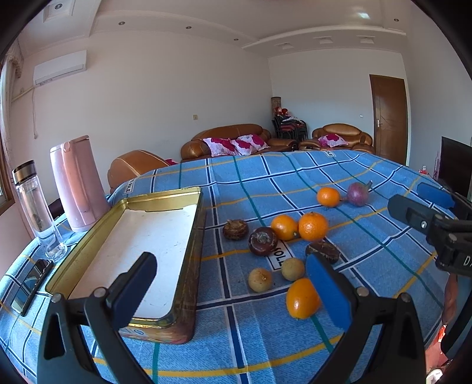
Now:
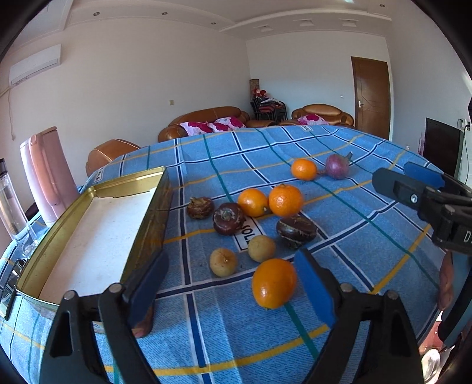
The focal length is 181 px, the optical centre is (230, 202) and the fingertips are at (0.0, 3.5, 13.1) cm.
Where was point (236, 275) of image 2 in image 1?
[271, 291]
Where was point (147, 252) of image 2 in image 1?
[192, 268]
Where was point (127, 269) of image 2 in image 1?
[180, 284]
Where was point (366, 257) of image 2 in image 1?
[379, 278]
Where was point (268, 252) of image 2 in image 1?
[299, 273]
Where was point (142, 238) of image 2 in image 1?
[189, 256]
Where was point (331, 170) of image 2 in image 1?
[353, 198]
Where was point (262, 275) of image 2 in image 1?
[295, 291]
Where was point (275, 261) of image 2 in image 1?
[306, 280]
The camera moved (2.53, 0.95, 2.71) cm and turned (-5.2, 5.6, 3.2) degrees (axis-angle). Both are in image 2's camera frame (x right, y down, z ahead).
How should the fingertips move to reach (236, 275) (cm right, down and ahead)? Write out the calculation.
Same point in image 1: (271, 291)
Lens distortion: too large to triangulate
Depth ~ 16.0 cm
Right of the camera ~ 0.5 cm
Down from the camera ~ 6.9 cm
Offset = (right, down, depth) - fingertips = (0.5, 6.9, 16.0) - (0.0, 3.5, 13.1) = (0.5, 3.4, 2.9) cm
Is that point where the fingertips would close? no
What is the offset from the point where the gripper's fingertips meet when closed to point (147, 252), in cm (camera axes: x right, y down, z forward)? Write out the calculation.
Same point in image 1: (192, 268)
Lens distortion: too large to triangulate
Depth ~ 15.9 cm
Right of the camera ~ -8.2 cm
Down from the camera ~ 4.9 cm
Offset = (right, down, depth) - fingertips = (-8.2, 4.9, 15.9) - (0.0, 3.5, 13.1) = (-8.2, 1.4, 2.8) cm
Is that point where the fingertips would close? no
